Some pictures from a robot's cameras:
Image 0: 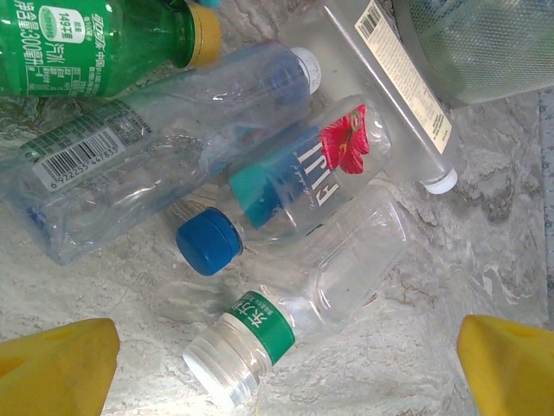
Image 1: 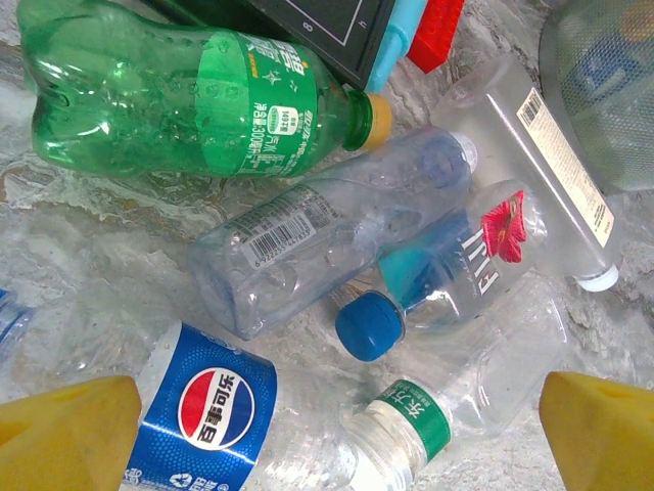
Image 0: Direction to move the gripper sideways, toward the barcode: left.
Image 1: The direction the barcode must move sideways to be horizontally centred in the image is left.
